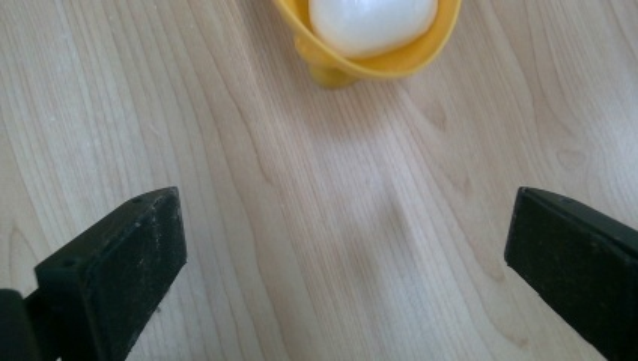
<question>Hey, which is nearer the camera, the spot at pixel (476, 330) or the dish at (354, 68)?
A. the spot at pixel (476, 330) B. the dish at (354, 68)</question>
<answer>B</answer>
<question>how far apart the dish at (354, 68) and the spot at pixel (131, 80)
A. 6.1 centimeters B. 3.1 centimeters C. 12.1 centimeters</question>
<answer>C</answer>
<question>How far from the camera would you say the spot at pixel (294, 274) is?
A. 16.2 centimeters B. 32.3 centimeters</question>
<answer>A</answer>
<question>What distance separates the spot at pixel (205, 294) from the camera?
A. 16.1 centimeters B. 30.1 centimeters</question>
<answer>A</answer>
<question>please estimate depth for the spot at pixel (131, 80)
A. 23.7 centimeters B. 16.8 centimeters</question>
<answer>B</answer>
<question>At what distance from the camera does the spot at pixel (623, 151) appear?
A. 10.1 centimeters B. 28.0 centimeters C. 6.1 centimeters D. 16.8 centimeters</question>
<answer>D</answer>
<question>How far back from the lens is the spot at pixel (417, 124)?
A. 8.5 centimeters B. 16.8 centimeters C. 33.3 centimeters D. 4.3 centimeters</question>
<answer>B</answer>
